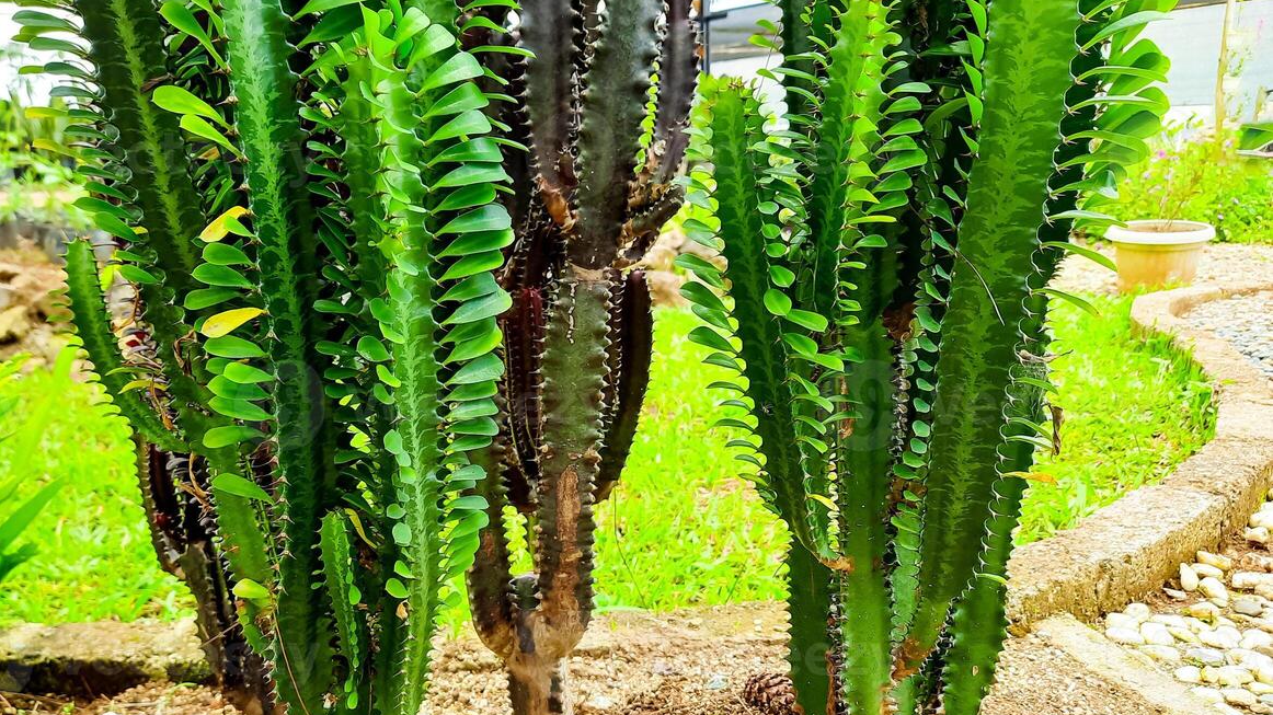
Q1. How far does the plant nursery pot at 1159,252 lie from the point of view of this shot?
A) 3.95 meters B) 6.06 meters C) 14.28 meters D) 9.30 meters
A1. A

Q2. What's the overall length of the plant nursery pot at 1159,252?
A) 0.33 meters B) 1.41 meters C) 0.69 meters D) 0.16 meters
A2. A

